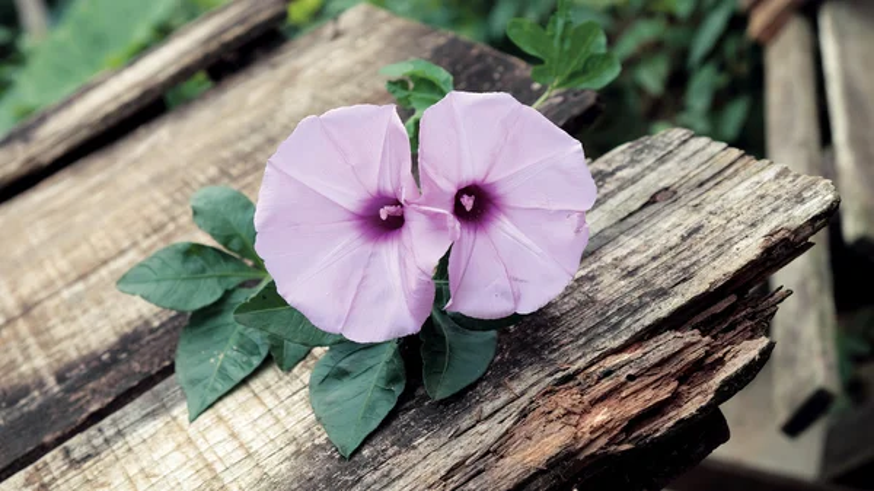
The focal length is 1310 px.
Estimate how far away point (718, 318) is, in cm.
41.7
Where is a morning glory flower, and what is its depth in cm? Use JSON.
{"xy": [351, 225], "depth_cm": 39.8}
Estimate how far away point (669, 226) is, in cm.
44.1
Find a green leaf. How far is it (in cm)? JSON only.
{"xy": [185, 276], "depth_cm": 45.8}
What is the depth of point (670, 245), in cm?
43.4
